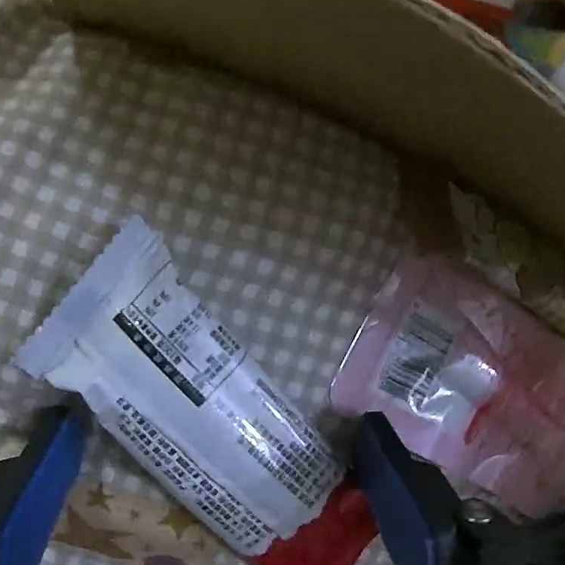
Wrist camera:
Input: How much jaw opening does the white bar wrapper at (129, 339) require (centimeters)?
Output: I'd estimate 3.6 centimeters.
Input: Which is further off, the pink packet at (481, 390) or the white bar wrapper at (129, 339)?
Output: It's the pink packet.
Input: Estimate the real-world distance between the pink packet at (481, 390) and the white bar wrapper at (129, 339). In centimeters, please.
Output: That's roughly 10.1 centimeters.
